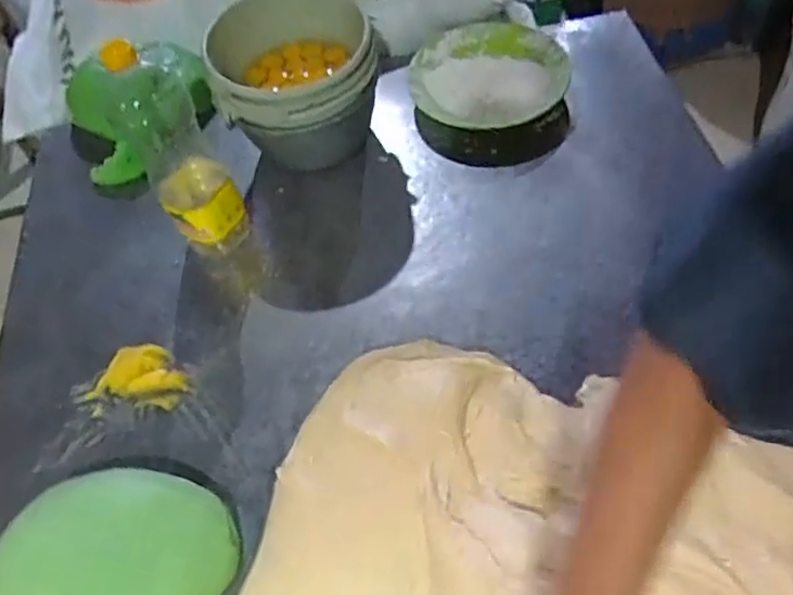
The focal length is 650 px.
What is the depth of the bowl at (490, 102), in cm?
90.9
